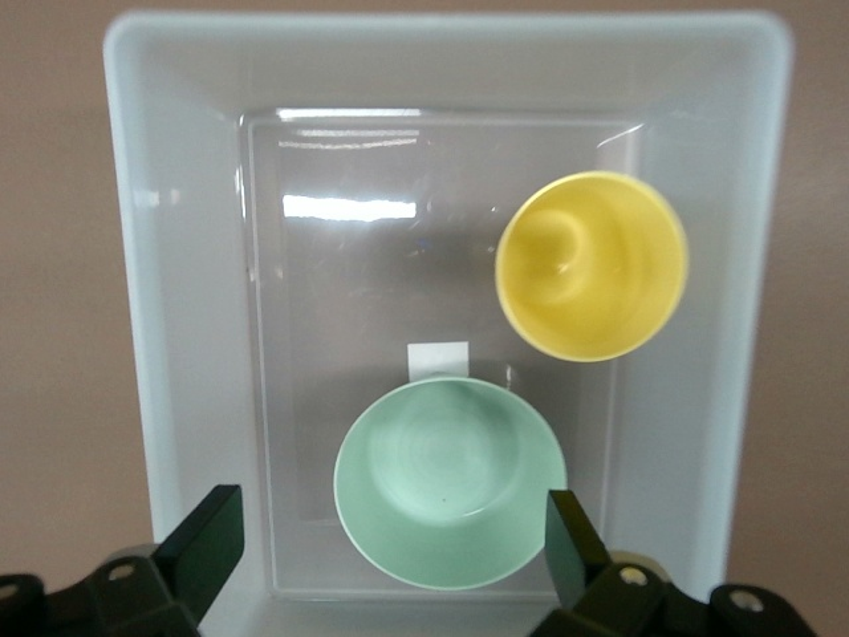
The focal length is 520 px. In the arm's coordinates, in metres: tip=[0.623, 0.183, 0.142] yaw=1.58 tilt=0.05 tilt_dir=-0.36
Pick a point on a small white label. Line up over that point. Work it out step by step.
Small white label: at (429, 358)
Where the gripper would land: (415, 396)
Gap right in the picture ≈ 0.009 m
Gap up in the picture ≈ 0.023 m
Picture right, in the arm's axes = (cos(yaw), sin(yaw)) = (cos(1.58), sin(1.58)) = (-0.009, 1.000)
Picture up, in the arm's axes = (-sin(yaw), cos(yaw)) = (-1.000, -0.009)
Move = gap right × picture right + gap up × picture up = 0.009 × (-0.009, 1.000) + 0.023 × (-1.000, -0.009) = (-0.023, 0.009) m
New position = tip + move = (0.623, 0.183) + (-0.023, 0.009) = (0.600, 0.192) m
Length of the move = √((-0.023)² + 0.009²) = 0.025 m
Lined up before moving (within 0.02 m)? 0.025 ≥ 0.02, so no
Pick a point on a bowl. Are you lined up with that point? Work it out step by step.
Bowl: at (449, 465)
Where the gripper would land: (415, 396)
Gap right in the picture ≈ 0.020 m
Gap up in the picture ≈ -0.044 m
Picture right, in the arm's axes = (cos(yaw), sin(yaw)) = (cos(1.58), sin(1.58)) = (-0.009, 1.000)
Picture up, in the arm's axes = (-sin(yaw), cos(yaw)) = (-1.000, -0.009)
Move = gap right × picture right + gap up × picture up = 0.020 × (-0.009, 1.000) + (-0.044) × (-1.000, -0.009) = (0.044, 0.020) m
New position = tip + move = (0.623, 0.183) + (0.044, 0.020) = (0.667, 0.203) m
Length of the move = √(0.044² + 0.020²) = 0.048 m
Lined up (within 0.02 m)? 0.048 ≥ 0.02, so no
